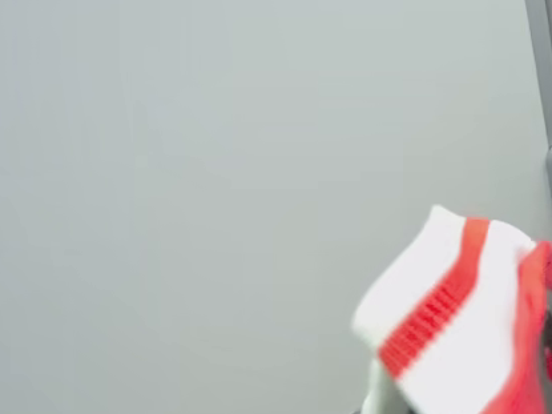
Pick the farther one: the spot at pixel <180, 160> or the spot at pixel <516, 140>. Answer in JSON. Answer: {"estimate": "spot at pixel <516, 140>"}
How much distance separates the camera from the spot at pixel <532, 115>, in millimetres? Answer in JSON. Answer: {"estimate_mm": 735}
So how far away from us is the spot at pixel <389, 91> in this picture, in millimetres? Answer in JSON. Answer: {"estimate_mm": 653}
